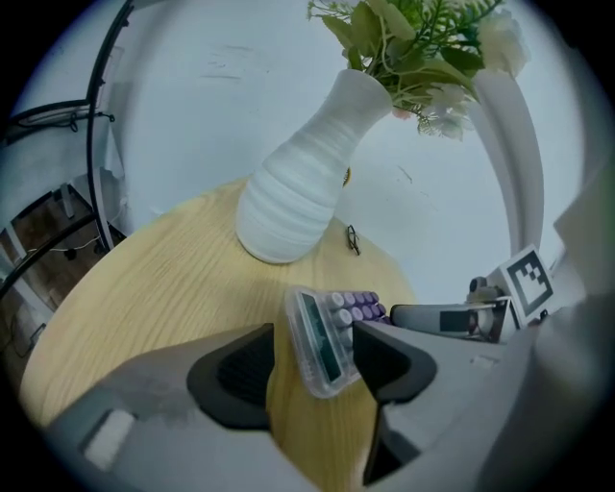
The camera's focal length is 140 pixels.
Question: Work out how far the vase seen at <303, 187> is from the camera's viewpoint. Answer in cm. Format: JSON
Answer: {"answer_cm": 10.8}

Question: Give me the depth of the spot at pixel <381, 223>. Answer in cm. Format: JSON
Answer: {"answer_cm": 45.6}

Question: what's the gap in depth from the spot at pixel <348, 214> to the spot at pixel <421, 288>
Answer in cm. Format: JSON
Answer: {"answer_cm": 17.7}

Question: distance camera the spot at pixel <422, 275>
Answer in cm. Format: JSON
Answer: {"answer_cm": 57.7}

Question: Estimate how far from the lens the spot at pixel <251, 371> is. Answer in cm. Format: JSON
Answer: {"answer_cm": 6.1}

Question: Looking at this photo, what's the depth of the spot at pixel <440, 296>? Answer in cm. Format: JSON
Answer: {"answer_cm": 67.2}

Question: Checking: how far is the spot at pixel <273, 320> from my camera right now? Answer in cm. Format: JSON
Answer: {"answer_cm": 12.0}

